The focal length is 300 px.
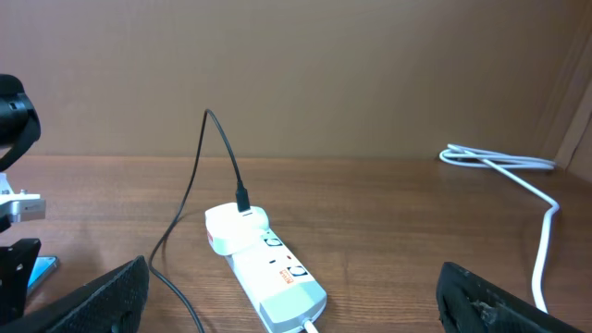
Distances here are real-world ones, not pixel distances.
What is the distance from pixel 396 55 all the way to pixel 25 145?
22.29 inches

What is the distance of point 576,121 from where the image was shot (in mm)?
605

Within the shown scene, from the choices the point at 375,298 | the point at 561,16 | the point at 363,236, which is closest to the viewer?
the point at 375,298

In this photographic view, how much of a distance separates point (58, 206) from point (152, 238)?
7.69 inches

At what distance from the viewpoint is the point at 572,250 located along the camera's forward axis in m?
0.39

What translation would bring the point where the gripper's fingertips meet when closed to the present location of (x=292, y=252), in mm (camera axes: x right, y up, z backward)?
(0, -75, -283)

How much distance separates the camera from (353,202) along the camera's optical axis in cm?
49.1

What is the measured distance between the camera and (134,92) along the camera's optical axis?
59.9cm

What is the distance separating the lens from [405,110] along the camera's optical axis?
0.61 metres

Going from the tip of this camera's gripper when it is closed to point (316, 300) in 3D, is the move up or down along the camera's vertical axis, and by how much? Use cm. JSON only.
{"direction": "down", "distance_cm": 9.4}

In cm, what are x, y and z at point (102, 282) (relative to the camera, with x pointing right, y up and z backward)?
(-4.8, -2.9, -7.4)

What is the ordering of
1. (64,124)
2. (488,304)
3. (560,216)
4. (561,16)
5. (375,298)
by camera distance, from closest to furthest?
(488,304)
(375,298)
(560,216)
(561,16)
(64,124)

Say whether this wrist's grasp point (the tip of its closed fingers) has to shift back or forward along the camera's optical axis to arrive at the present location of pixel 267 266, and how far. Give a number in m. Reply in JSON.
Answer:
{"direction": "forward", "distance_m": 0.227}

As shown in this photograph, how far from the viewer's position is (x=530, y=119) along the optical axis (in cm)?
61.9

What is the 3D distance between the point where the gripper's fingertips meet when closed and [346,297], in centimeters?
25.1

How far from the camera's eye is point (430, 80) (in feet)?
1.93

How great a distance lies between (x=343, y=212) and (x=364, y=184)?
104mm

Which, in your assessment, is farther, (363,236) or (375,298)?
(363,236)

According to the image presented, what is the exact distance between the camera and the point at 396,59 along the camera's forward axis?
0.57m

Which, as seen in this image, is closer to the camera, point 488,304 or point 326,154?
point 488,304

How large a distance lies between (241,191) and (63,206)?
328mm

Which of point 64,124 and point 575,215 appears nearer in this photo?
point 575,215

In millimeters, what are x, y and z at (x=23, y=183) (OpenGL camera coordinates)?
(-489, -33, -538)

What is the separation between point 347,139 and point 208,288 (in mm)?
423

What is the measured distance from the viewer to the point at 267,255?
337 mm

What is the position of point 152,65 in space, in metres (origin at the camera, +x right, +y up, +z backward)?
(-0.272, 0.194, -0.576)

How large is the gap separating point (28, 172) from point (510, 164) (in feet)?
3.17
